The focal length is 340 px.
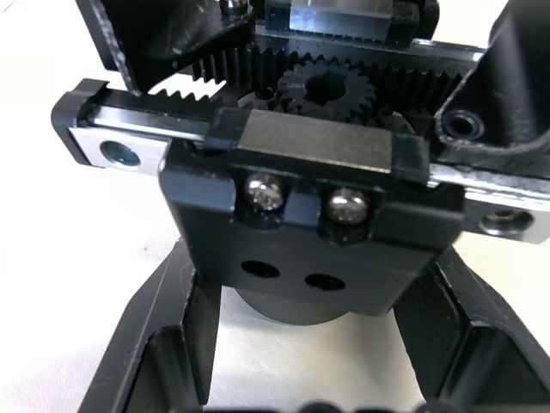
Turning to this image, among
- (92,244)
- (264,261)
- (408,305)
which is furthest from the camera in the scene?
(92,244)

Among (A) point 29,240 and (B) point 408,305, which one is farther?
(A) point 29,240

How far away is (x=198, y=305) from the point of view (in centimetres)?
6.4

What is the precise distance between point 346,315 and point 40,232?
9.6cm

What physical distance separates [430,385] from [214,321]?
1.83 inches

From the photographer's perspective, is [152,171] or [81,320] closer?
[152,171]

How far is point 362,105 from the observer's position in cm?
5.4

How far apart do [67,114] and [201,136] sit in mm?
23

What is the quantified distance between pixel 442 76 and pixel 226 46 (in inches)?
1.58

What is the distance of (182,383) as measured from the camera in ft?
0.207

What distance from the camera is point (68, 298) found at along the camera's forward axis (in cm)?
9.3

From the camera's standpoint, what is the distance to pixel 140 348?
5.4cm

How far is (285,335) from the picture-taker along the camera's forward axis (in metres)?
0.091

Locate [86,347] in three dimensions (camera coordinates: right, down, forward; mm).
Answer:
(-48, 36, 87)

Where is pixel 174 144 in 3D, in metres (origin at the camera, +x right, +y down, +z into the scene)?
(-0.014, -0.009, 0.048)

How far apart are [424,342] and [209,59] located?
71 millimetres

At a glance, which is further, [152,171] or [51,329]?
[51,329]

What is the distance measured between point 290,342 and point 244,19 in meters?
0.076

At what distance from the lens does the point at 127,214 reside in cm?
10.7

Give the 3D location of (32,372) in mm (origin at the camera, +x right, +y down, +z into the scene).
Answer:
(-60, 41, 84)

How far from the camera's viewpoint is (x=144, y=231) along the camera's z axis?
10.4 centimetres

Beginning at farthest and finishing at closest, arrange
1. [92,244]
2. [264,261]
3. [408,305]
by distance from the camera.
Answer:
[92,244] → [408,305] → [264,261]

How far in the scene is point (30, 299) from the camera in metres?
0.094
